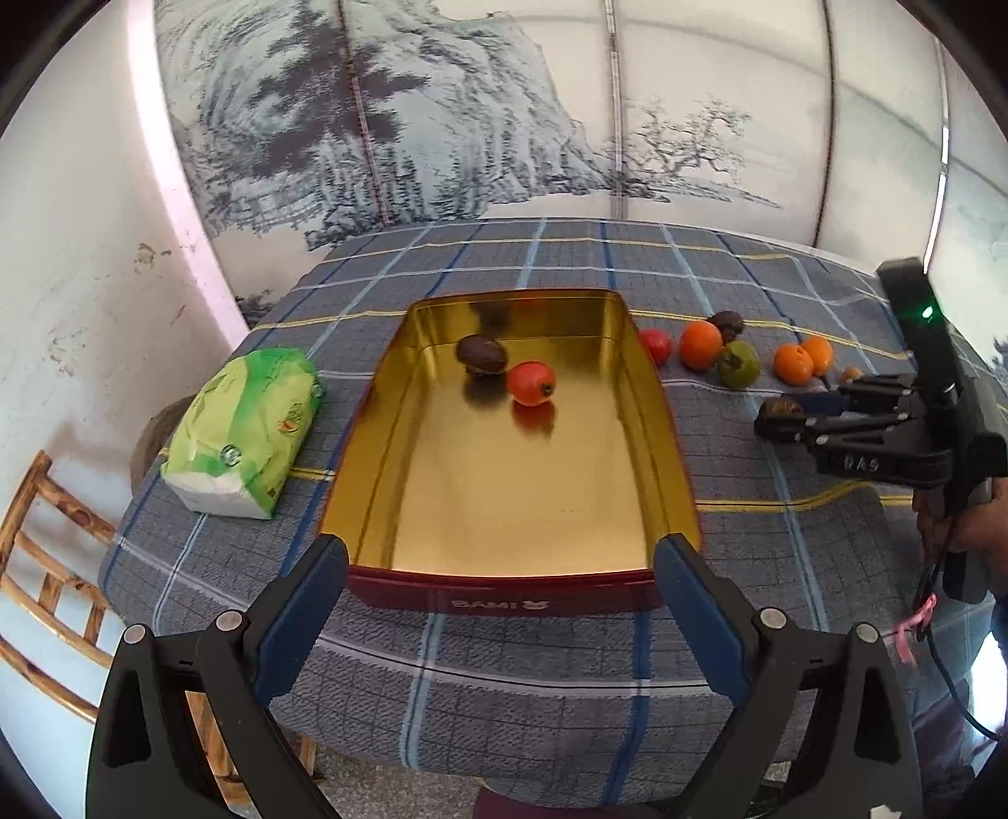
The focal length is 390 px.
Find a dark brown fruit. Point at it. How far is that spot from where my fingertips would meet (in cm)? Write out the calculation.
Where the fingertips would meet: at (500, 528), depth ≈ 13.1 cm
Dark brown fruit: at (481, 355), depth ≈ 28.1 cm
Ahead = object depth - fingertip depth = 28.1 - 13.1 = 15.0 cm
Right of the fingertips ≈ -1.4 cm
Down from the fingertips ≈ -8.8 cm
Distance = √(ahead² + right² + down²) = √(15.0² + (-1.4)² + (-8.8)²) = 17.4 cm
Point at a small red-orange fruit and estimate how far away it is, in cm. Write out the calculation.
Position in the image: (532, 383)
Edges: (506, 384), (555, 384)
Apparent span = 555 - 506 = 49 px
Physical span ≈ 3.4 cm
Distance = focal length · physical span / apparent span = 390 · 3.4 / 49 = 27.1 cm
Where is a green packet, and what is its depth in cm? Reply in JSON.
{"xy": [245, 435], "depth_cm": 22.2}
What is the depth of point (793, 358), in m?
0.254
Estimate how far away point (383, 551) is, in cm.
20.7
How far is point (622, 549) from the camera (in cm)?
19.6
